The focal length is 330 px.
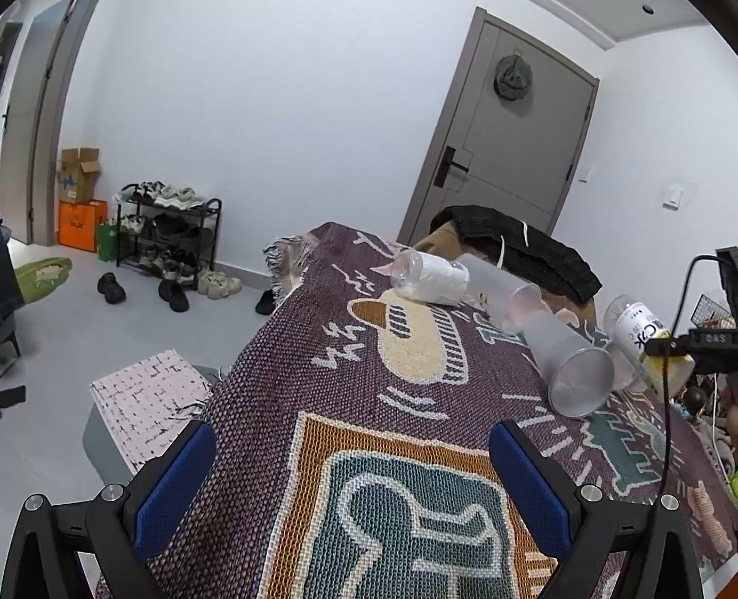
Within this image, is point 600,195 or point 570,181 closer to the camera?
point 600,195

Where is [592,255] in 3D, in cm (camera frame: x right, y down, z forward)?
(115.0, -25.1, 139.7)

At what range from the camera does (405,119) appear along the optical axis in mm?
1580

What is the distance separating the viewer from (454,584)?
0.389 feet

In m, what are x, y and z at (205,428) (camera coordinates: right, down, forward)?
(-0.057, 0.044, 0.097)

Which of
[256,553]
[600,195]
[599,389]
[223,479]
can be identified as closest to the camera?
[256,553]

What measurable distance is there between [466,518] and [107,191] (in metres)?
2.511

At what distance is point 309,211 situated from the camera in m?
1.783

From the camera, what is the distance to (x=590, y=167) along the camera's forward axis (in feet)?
4.908

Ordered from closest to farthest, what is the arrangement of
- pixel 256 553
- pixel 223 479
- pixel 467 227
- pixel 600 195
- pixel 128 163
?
pixel 256 553 → pixel 223 479 → pixel 467 227 → pixel 600 195 → pixel 128 163

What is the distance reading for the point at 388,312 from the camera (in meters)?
0.396

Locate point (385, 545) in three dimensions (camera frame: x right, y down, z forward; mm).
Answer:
(11, 126, 134)

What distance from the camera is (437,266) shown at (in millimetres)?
444

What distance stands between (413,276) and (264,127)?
1.592m

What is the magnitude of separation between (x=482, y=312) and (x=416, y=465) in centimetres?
36.9

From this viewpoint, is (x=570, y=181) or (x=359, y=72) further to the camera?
(x=570, y=181)

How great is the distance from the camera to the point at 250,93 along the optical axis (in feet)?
4.856

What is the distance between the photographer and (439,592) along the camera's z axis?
113mm

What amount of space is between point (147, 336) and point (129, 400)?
37.53 inches

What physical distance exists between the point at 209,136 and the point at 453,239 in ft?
5.156

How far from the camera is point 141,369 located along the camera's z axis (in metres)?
0.551

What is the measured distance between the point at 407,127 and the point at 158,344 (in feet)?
5.384

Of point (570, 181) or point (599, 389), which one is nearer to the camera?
point (599, 389)
